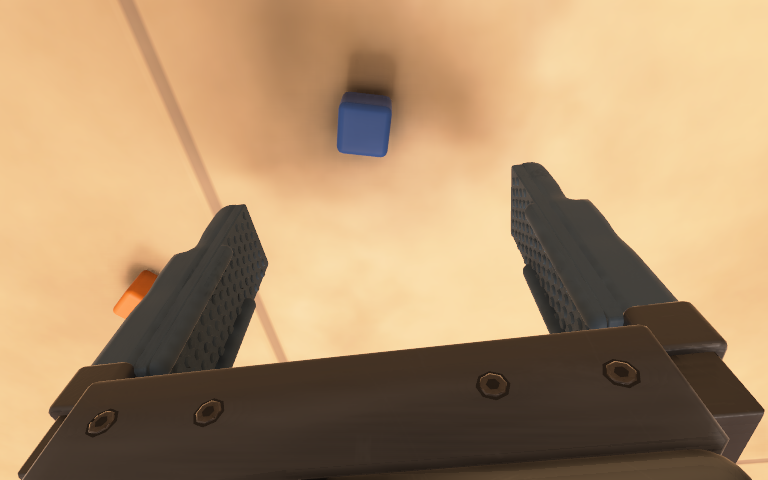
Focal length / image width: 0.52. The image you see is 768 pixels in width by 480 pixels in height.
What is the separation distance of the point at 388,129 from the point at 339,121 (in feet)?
0.067

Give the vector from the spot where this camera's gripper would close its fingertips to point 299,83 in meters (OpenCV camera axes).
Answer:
(-0.036, -0.060, 0.027)

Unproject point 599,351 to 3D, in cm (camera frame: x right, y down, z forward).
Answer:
(3.2, 1.7, 6.1)

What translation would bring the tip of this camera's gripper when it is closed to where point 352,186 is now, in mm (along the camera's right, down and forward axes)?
(-15, -19, 54)

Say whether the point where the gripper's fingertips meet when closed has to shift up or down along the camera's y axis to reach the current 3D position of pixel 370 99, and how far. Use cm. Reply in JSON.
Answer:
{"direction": "up", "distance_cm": 5.1}

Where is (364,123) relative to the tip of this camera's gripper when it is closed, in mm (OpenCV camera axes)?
(-7, -39, 14)

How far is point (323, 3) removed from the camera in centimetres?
16.4

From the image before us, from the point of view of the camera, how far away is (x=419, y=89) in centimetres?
18.2

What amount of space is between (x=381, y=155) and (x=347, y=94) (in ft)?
0.098

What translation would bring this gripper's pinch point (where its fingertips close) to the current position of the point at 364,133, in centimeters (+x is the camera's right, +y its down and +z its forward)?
(-0.7, -3.6, 1.7)

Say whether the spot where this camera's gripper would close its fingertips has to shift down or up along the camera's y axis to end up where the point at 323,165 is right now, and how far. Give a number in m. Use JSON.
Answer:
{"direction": "up", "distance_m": 0.028}

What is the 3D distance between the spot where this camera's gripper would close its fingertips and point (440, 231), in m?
0.076

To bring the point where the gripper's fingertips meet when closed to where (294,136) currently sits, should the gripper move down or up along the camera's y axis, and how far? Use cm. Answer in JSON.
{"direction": "up", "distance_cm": 4.0}

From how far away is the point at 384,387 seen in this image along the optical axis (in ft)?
0.203

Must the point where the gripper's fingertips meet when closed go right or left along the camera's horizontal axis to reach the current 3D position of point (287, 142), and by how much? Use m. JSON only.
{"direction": "left", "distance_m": 0.045}

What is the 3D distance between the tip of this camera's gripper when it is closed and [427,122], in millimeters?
62

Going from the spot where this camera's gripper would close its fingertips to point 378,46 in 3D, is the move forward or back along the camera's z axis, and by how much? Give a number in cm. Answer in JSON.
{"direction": "forward", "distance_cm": 1.9}

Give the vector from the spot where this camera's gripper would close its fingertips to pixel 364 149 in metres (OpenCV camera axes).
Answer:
(-0.007, -0.030, 0.021)

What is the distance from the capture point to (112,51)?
0.174m

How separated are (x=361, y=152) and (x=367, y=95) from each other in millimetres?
25
